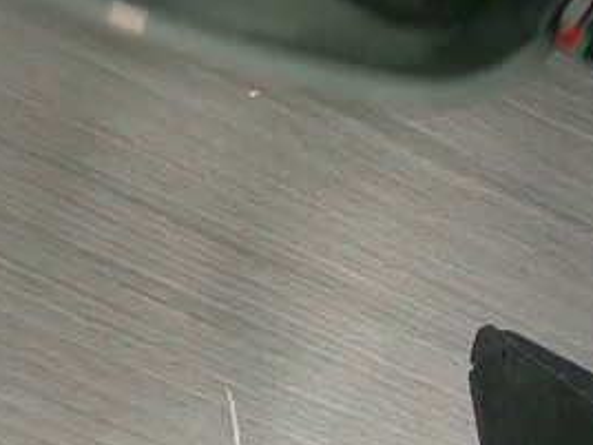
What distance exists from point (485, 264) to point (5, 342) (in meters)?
0.187

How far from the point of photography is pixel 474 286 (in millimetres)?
346

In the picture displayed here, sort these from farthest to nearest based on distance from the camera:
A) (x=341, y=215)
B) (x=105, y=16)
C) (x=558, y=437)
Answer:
1. (x=341, y=215)
2. (x=105, y=16)
3. (x=558, y=437)

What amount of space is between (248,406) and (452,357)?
0.270 feet

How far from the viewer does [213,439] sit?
0.329 metres

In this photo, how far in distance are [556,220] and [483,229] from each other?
30 millimetres

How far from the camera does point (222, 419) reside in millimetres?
330

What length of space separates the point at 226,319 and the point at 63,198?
7.7cm

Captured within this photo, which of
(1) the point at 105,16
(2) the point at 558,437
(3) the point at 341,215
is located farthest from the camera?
(3) the point at 341,215

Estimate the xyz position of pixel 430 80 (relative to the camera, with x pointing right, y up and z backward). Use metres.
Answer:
(0.049, 0.052, -0.328)

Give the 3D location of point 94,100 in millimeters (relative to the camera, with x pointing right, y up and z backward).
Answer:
(-76, 45, -322)

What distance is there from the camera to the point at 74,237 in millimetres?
320

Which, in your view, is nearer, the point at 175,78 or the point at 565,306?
the point at 175,78

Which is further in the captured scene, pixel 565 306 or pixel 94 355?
pixel 565 306

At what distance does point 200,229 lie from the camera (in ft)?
1.077

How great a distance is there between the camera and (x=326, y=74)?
1.071 feet

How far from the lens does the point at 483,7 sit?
1.075 ft

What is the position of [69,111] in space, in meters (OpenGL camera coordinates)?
(-0.085, 0.041, -0.320)

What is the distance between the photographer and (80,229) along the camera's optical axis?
12.64 inches

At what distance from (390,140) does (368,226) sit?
0.113 feet

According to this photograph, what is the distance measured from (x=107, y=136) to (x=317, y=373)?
0.121 meters

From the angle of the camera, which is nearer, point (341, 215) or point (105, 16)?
point (105, 16)

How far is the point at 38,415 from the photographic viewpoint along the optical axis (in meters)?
0.318
